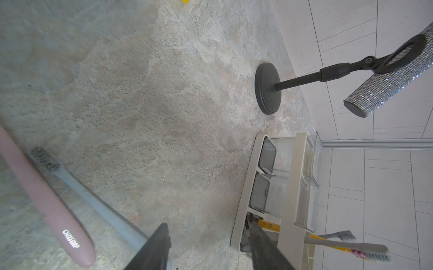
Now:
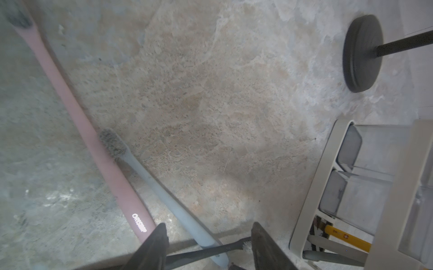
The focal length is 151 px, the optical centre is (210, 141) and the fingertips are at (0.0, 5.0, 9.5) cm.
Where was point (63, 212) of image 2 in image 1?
out of view
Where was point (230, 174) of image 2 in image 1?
[169, 183]
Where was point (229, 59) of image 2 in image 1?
[162, 89]
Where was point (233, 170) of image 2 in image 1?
[171, 180]
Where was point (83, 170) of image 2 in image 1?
[2, 191]
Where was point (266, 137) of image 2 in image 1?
[200, 150]
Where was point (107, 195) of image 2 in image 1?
[32, 216]
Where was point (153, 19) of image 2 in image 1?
[87, 55]
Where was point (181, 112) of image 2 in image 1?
[117, 131]
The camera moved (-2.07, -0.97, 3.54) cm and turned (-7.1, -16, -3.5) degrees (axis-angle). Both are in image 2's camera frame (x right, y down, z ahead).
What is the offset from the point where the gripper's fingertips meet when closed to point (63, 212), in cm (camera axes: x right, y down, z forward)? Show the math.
Match in image 1: out of view, so can't triangulate
Estimated depth ≈ 10.1 cm
Right of the camera ≈ -9.9 cm
Down from the camera ≈ 4.4 cm
Offset = (right, down, depth) - fingertips = (-9.9, 4.4, 10.1) - (0.0, 5.0, 9.5) = (-9.9, -0.6, 0.6) cm
Between the fingers? no
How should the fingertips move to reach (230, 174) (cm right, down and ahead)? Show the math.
Match in image 1: (169, 183)
Lens distortion: small
Corrected for the turn = (169, 183) rotated by (7.1, 16, 3.5) degrees = (211, 161)
Shift in x = 211 - 230 = -19 px
Pixels from centre = 211 - 210 = 1 px
Depth = (focal length · move right - pixels from centre · move ahead) / shift = (151 · (-2.07) - 1 · 3.54) / (-19) = (-312.57 - 3.54) / (-19) = -316.11 / (-19) = 16.6 cm
Right of the camera ≈ 2.2 cm
Down from the camera ≈ 3.4 cm
Offset = (right, down, depth) - fingertips = (2.2, 3.4, 16.6) - (0.0, 5.0, 9.5) = (2.2, -1.6, 7.1) cm
Between the fingers? no
